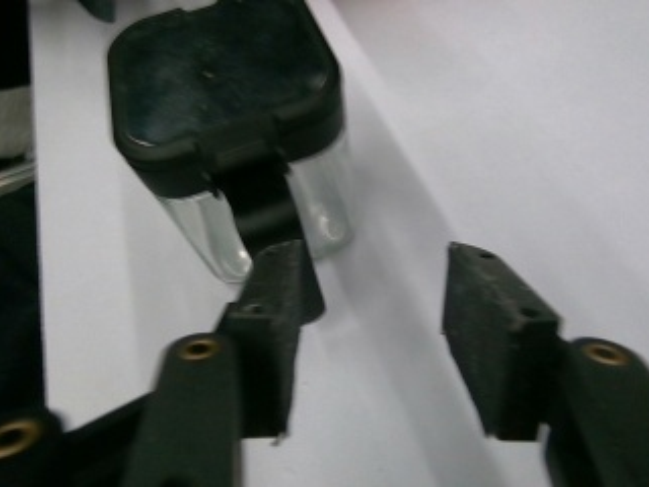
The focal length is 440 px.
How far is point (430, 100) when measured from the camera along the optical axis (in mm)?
248

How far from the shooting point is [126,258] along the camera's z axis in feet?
0.72

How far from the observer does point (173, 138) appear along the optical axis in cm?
12.8

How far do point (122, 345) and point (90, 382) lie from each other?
0.02 metres

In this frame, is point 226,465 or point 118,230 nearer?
point 226,465

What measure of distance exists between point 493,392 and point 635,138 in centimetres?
20.5

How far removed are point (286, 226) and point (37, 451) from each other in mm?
76

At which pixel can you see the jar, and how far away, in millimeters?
(226, 100), 133 millimeters

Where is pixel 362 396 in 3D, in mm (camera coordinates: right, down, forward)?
(15, 59, 170)

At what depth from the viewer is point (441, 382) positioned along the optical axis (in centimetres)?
16.9

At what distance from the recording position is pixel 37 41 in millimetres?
343

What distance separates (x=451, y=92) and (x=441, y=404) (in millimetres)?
172

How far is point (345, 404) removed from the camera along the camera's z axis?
0.17 metres

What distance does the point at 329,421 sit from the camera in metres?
0.17

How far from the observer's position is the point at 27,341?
0.30 m

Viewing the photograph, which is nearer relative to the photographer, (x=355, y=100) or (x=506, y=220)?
(x=506, y=220)

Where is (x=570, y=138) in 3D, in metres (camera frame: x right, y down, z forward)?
(0.125, -0.053, 0.221)

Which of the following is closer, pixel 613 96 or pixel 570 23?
pixel 613 96
